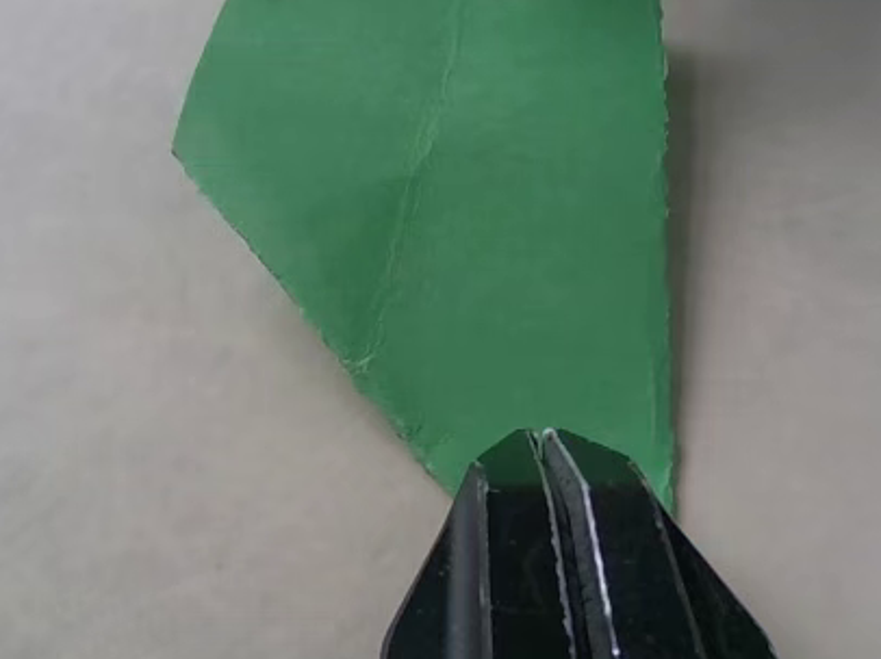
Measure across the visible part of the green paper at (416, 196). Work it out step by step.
True size ≈ 6.7 cm
Opposite edges: (212, 202), (662, 190)
Size in the image = sqrt((662 - 212)^2 + (202 - 190)^2) = 450 px
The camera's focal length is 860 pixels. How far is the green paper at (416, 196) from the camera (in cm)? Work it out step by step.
Distance = focal length * true size / size in the image = 860 * 6.7 / 450 = 12.8 cm
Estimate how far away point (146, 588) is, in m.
0.092
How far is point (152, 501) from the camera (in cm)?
9.9
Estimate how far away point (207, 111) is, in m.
0.126
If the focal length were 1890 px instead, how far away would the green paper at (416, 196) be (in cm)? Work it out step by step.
Distance = focal length * true size / size in the image = 1890 * 6.7 / 450 = 28.1 cm
